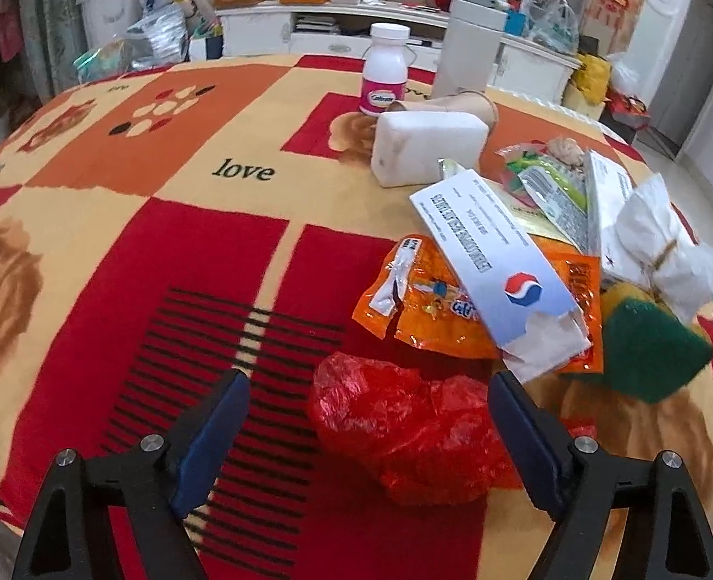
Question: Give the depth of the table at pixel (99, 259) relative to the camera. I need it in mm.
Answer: 200 millimetres

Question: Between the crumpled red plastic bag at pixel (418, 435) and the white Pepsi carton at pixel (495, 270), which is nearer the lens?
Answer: the crumpled red plastic bag

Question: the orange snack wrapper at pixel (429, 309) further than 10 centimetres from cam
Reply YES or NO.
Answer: YES

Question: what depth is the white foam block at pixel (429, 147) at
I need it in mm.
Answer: 234 millimetres

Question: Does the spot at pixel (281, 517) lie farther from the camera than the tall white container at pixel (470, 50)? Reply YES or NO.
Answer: NO

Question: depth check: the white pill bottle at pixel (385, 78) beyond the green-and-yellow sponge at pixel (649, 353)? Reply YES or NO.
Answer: YES

